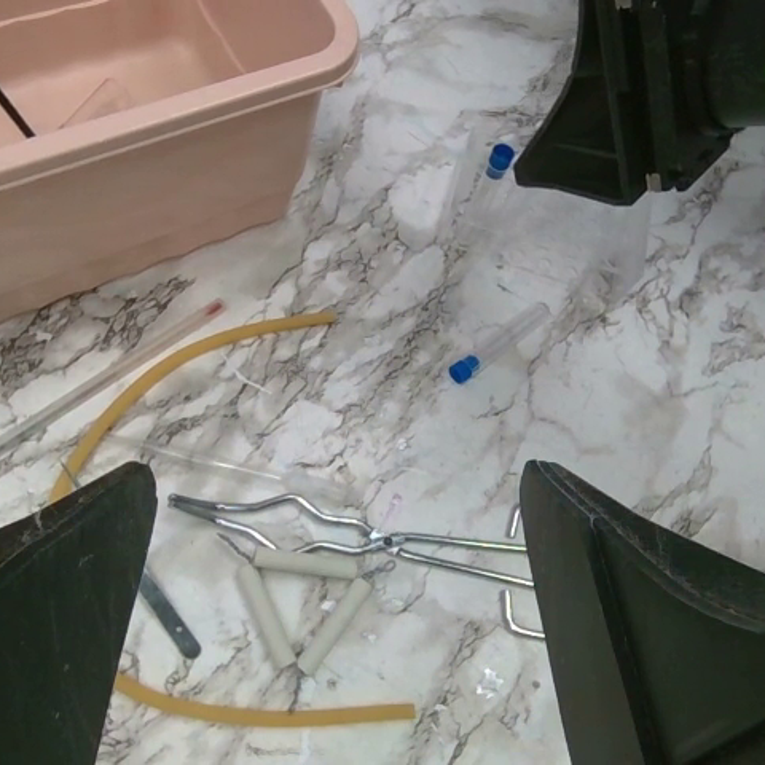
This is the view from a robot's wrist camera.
Say how far the tool tip is from the blue cap at [464, 370]. (in mm)
283 millimeters, roughly.
Along the approach axis only, how far from the fingertips to the curved tan rubber tube at [230, 716], in mm?
Something like 13 millimeters.
For alignment with the curved tan rubber tube at [230, 716], would you move the gripper left or right?
That's left.
